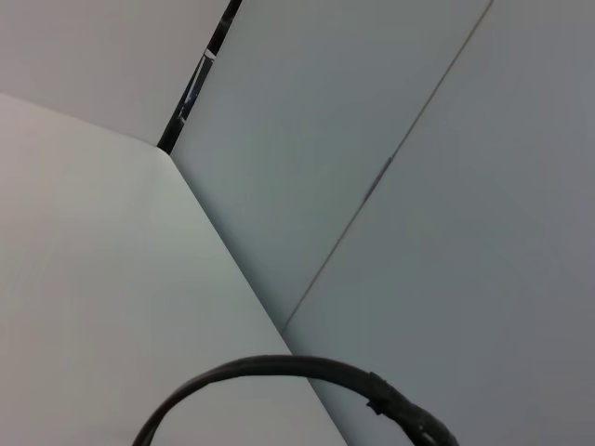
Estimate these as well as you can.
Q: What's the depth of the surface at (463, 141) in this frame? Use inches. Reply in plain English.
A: The camera sees the surface at (463, 141) at a depth of 17.3 inches.
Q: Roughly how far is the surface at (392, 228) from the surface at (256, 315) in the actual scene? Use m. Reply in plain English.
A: A string stretched from the surface at (392, 228) to the surface at (256, 315) would measure 0.168 meters.
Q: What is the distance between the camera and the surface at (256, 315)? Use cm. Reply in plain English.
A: From the viewpoint of this photo, the surface at (256, 315) is 55.2 centimeters away.
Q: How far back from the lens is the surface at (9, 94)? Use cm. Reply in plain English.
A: In this image, the depth of the surface at (9, 94) is roughly 70.0 centimeters.
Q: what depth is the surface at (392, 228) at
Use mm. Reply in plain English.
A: The surface at (392, 228) lies at roughly 476 millimeters from the camera.
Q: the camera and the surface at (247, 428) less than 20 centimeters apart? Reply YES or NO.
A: NO.
